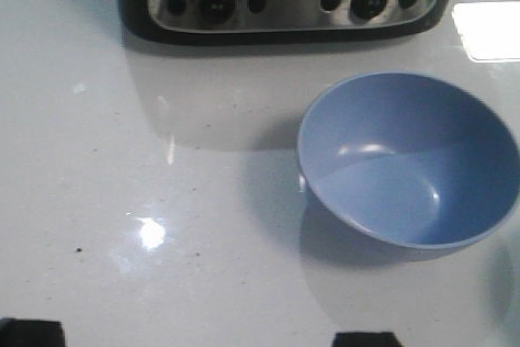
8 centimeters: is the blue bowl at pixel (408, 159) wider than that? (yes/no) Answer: yes
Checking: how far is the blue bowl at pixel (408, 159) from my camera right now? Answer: 38.5 centimeters
